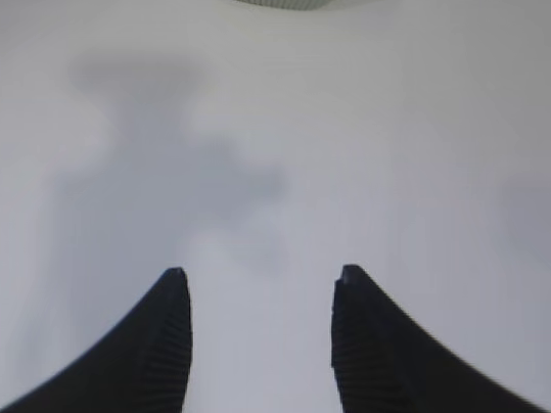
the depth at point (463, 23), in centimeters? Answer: About 45.1 cm.
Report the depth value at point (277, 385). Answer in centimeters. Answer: About 37.6 cm.
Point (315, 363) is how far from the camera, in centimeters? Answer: About 38.1 cm.
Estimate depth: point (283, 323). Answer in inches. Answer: About 15.1 in.
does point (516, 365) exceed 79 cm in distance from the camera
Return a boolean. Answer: False
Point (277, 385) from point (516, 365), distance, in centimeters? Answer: About 18.4 cm.
